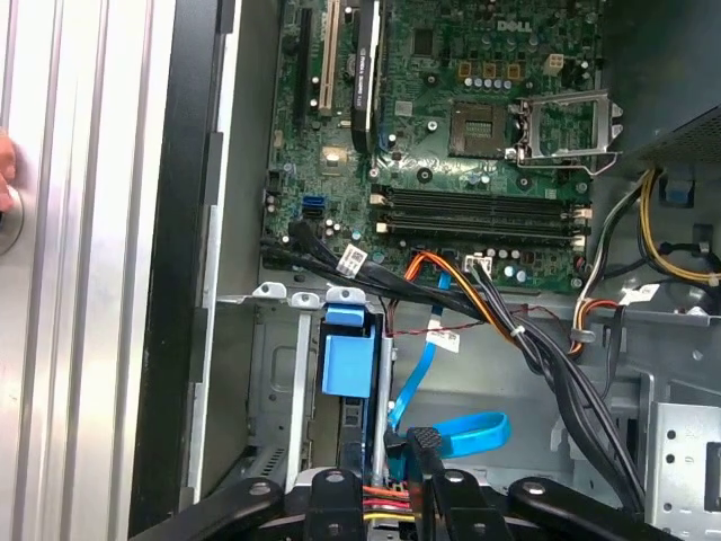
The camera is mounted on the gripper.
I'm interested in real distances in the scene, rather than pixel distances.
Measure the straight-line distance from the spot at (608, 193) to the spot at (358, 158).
About 19.5 centimeters
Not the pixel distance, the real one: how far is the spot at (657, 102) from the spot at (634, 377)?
About 19.4 centimeters
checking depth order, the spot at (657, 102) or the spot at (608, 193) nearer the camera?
The spot at (657, 102)
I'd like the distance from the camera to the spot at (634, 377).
About 33.2 centimeters
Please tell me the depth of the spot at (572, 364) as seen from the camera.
About 26.4 centimeters
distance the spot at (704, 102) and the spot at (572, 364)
About 15.6 centimeters
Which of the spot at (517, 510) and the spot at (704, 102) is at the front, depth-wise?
The spot at (517, 510)
